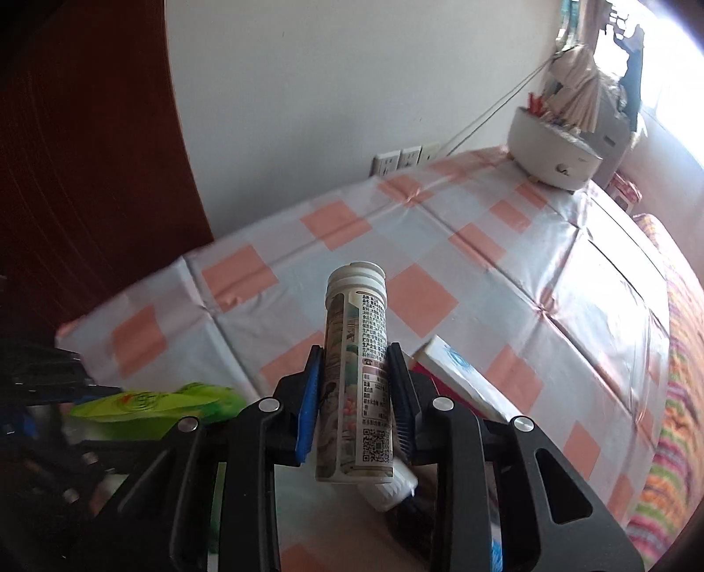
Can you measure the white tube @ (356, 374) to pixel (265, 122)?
About 42.5 cm
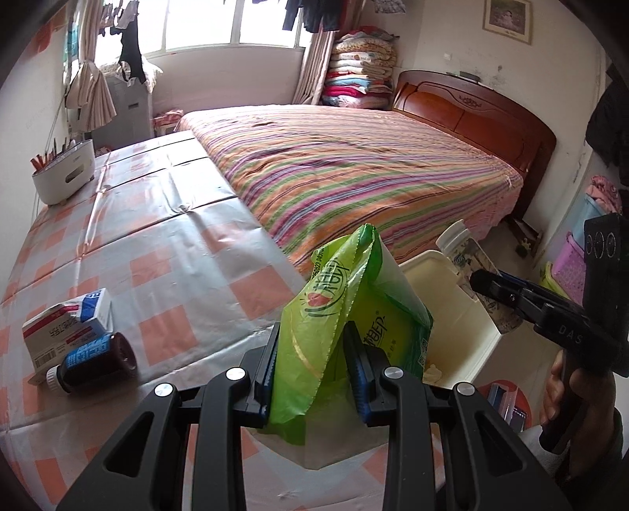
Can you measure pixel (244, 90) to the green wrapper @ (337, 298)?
About 291.9 cm
